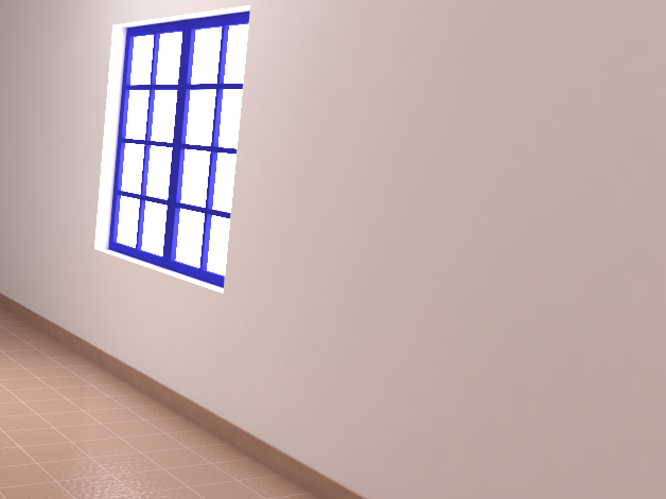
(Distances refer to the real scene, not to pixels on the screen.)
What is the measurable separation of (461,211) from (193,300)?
81.5 inches

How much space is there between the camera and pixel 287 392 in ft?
13.9

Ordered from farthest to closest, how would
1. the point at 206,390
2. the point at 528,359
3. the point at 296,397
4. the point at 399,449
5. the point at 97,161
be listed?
the point at 97,161, the point at 206,390, the point at 296,397, the point at 399,449, the point at 528,359

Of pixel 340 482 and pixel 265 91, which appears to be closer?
pixel 340 482

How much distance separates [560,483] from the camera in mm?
2953

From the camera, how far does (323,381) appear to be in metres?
4.02

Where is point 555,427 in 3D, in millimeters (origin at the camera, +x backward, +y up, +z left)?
(-2979, -569, -709)

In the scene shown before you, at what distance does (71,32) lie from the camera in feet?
21.6

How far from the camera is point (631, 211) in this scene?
109 inches

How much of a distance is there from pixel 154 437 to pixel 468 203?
215 cm

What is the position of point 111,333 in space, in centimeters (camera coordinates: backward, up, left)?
(-586, -52, 137)

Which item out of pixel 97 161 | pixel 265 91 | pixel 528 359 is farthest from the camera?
pixel 97 161

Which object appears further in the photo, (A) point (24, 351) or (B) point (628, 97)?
(A) point (24, 351)

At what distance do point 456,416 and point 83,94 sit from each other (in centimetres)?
404

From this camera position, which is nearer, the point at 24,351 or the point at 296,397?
the point at 296,397

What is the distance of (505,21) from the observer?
3.22 m

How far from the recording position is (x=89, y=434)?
4539 mm

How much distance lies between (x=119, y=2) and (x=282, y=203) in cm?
236

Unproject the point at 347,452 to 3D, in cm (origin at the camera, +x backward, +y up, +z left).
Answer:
(-386, -84, -6)

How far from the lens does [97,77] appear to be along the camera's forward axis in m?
6.19

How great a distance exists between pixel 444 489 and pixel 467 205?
1032 mm

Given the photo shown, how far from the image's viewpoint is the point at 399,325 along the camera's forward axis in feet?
11.9

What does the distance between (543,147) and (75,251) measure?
4.13 meters
